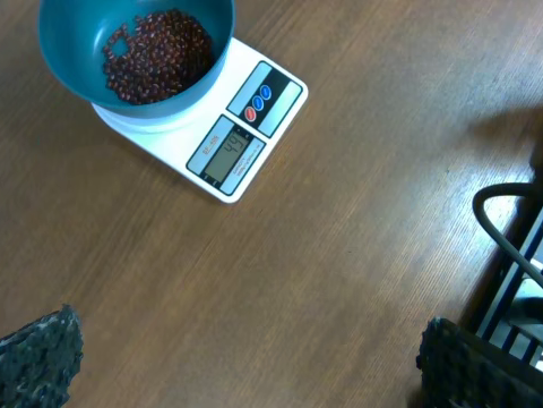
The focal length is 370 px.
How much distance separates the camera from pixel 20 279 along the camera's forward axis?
0.36 metres

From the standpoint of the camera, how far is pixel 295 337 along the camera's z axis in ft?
1.19

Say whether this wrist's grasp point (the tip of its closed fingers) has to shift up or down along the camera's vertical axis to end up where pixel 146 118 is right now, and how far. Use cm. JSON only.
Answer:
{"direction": "up", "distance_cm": 11.2}

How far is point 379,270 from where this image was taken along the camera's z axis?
14.86 inches

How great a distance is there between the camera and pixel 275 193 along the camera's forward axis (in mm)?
388

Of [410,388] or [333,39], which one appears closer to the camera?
[410,388]

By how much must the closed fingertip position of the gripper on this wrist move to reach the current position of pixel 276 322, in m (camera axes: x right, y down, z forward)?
(0.009, 0.083, 0.269)

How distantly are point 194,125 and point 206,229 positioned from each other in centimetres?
10.8

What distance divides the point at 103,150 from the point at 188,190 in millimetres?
104

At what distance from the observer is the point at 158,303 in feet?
1.19

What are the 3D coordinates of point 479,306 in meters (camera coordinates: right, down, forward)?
(0.208, 0.103, 0.373)

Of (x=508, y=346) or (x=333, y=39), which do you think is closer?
(x=508, y=346)

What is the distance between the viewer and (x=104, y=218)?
0.38 m

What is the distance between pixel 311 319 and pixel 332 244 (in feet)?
0.25

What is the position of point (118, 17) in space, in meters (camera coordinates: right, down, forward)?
(-0.158, -0.192, 0.370)

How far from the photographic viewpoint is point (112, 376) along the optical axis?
1.145ft

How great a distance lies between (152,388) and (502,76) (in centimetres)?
50.1

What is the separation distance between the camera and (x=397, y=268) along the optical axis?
37.8cm

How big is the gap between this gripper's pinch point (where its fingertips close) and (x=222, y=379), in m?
0.29

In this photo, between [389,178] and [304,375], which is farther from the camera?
[389,178]

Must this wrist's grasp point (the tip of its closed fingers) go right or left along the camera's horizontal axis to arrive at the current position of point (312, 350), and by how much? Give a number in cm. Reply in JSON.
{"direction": "right", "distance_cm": 4.5}

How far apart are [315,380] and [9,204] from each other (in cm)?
36.3

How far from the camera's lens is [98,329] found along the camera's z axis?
1.169ft

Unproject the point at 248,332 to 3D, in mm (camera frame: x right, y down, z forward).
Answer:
(-23, 127, 361)

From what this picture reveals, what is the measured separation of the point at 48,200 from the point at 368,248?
0.34 m
